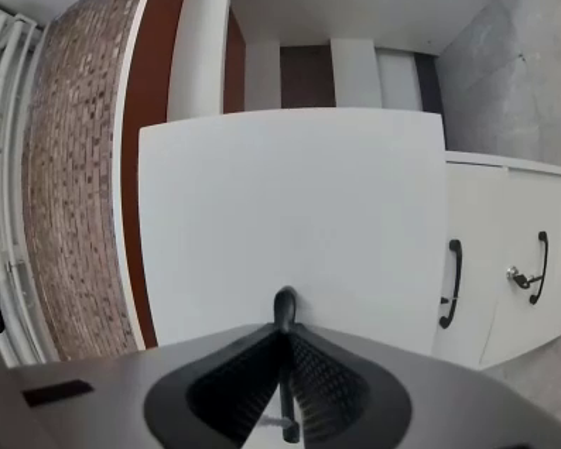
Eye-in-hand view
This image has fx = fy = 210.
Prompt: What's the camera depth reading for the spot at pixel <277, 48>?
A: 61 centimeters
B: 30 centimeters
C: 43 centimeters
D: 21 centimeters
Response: A

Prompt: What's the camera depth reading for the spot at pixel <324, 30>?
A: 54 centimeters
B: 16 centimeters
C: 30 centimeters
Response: A

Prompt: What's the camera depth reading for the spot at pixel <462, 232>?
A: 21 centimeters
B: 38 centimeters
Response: A

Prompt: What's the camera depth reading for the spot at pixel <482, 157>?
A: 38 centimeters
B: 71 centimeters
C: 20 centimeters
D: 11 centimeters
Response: C

